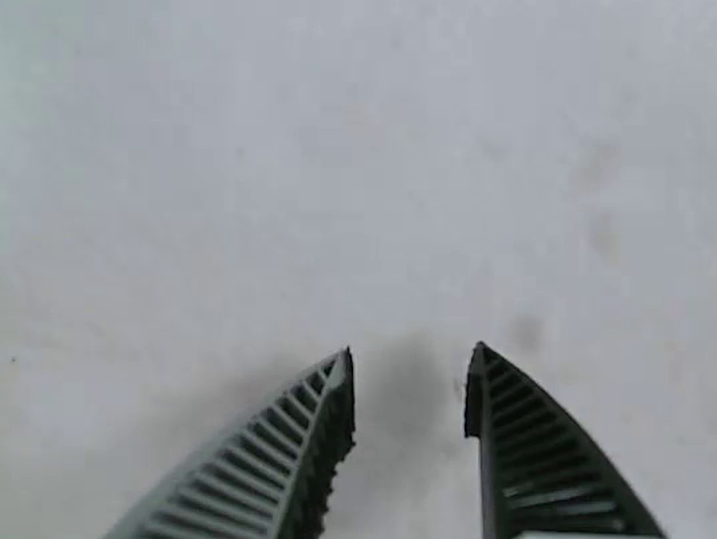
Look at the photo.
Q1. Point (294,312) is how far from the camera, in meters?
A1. 0.138 m, roughly.

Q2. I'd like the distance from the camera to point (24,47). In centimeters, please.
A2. 14.1 cm.

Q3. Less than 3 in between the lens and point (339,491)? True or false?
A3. false

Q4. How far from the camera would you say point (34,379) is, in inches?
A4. About 5.6 in.

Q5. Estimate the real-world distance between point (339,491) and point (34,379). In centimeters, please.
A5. Somewhere around 7.4 cm.

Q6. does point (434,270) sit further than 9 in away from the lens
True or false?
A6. false

